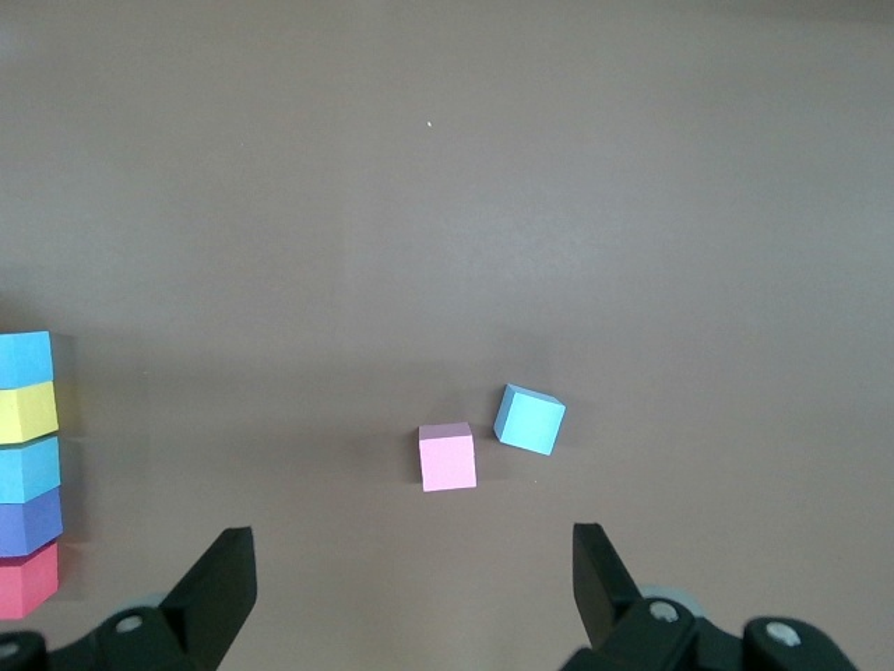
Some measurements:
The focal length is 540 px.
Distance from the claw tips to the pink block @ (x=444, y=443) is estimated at 18 inches.
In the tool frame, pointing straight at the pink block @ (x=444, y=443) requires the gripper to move down.
